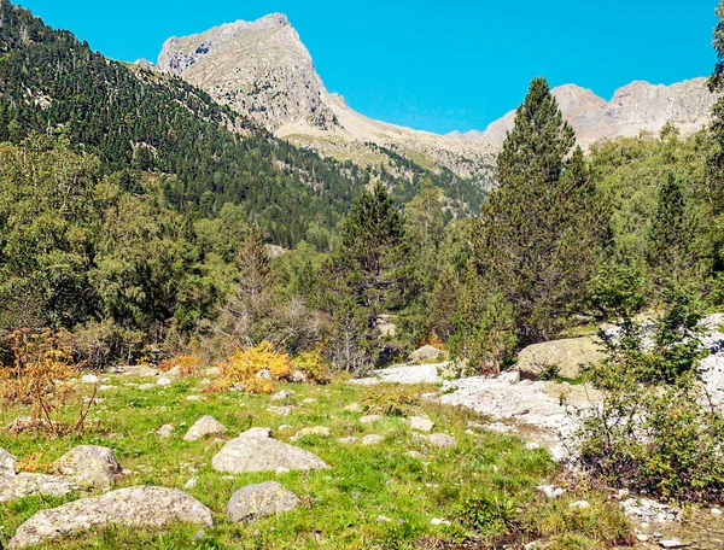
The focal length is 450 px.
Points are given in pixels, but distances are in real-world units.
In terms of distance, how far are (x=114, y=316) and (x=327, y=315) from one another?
19.6 meters

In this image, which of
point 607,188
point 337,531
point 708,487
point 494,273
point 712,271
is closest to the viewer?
point 337,531

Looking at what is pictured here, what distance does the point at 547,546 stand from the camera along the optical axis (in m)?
7.52

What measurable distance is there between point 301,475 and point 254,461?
1.21 meters

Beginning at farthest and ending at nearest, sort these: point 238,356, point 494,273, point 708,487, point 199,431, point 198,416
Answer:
point 494,273 > point 238,356 > point 198,416 > point 199,431 > point 708,487

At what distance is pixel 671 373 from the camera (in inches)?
534

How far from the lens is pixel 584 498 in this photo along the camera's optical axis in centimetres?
912

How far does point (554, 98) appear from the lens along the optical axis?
1646 inches

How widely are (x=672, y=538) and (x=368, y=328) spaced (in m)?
31.4

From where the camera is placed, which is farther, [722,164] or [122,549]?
[722,164]

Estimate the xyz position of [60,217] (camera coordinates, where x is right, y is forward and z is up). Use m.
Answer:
(-24.62, 37.16, 4.69)

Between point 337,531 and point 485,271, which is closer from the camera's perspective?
point 337,531

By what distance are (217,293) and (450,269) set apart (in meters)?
28.7

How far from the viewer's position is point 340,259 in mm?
44406

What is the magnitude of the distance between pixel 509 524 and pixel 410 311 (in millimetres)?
37332

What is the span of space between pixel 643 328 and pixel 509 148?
30.0m

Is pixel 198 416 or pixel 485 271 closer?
pixel 198 416

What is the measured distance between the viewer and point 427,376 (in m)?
30.2

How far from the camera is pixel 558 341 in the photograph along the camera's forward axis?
2428 centimetres

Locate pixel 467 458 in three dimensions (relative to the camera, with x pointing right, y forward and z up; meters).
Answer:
(2.70, 11.64, -4.71)

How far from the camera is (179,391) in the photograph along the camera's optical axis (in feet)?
65.2

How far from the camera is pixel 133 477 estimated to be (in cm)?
946

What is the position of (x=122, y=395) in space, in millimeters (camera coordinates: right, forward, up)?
(-9306, 17656, -4665)
